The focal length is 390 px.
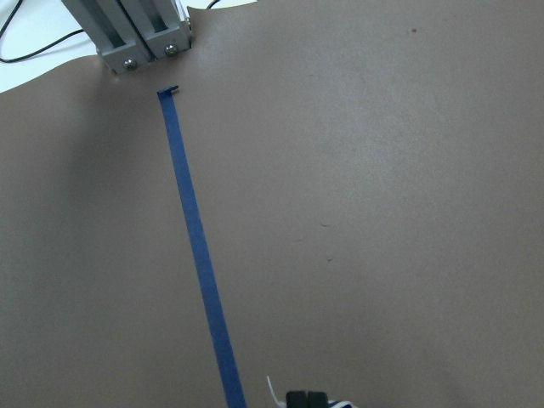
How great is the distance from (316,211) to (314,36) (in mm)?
137

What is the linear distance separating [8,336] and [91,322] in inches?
2.18

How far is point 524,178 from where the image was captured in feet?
0.76

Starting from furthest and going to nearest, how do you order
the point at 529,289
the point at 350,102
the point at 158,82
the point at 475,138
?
the point at 158,82, the point at 350,102, the point at 475,138, the point at 529,289

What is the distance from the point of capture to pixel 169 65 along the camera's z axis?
300 millimetres

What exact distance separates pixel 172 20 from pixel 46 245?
176 mm

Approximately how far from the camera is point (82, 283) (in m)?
0.25

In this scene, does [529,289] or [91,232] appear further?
[91,232]

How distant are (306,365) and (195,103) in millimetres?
192

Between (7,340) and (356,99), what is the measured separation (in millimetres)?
274

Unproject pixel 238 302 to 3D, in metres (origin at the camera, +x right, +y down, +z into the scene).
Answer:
(-0.020, 0.059, 0.232)

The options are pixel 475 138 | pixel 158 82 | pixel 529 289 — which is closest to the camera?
pixel 529 289

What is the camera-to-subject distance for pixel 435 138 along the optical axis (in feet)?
0.82

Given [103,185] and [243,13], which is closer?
[103,185]

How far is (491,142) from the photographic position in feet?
0.80

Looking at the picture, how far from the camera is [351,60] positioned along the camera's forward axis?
28.0 cm

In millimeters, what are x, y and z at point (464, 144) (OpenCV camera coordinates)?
(120, -36, 246)

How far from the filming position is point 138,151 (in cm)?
28.0

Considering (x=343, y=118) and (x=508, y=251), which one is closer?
(x=508, y=251)

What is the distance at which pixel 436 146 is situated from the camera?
24.8 cm

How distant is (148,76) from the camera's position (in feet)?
0.98

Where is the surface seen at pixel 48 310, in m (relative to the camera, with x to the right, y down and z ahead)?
(-0.142, 0.068, 0.248)

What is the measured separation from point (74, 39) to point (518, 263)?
20.33 inches
